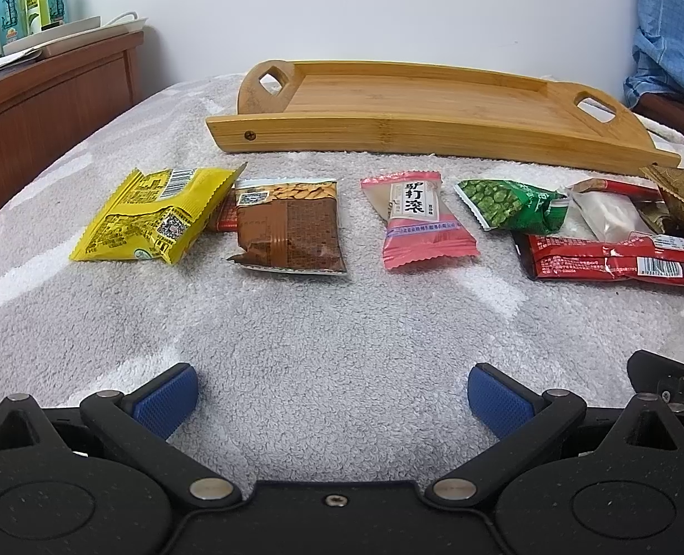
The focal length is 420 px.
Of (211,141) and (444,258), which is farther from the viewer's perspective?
(211,141)

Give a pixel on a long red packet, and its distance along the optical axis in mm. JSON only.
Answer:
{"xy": [622, 258], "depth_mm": 177}

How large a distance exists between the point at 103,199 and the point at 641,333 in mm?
334

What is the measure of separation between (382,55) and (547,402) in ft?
2.378

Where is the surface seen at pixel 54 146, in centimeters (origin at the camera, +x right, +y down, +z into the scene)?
(-36.2, -16.3, 41.3)

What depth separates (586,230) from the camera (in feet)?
0.688

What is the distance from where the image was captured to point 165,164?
270 mm

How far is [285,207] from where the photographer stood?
0.197m

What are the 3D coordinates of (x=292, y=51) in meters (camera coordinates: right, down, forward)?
(-0.088, -0.409, 0.669)

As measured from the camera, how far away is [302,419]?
0.140m

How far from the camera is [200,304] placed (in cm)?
17.7

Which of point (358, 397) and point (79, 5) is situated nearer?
point (358, 397)

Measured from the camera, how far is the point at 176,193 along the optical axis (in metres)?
0.203

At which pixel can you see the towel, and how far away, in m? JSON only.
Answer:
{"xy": [311, 335], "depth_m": 0.165}

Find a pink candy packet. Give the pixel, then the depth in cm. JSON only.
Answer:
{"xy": [419, 221], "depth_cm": 19.0}

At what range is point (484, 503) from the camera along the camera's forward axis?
0.058 m

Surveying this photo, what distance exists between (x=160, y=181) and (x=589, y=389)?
0.242 m

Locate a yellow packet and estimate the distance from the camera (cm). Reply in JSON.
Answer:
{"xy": [152, 219], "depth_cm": 18.8}

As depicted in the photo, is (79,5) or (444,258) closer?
(444,258)

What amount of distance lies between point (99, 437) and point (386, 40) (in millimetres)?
752

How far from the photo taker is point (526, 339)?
164 millimetres

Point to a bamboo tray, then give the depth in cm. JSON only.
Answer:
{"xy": [450, 133], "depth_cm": 26.2}

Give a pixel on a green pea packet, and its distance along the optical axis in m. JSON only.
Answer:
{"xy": [511, 205], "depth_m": 0.198}
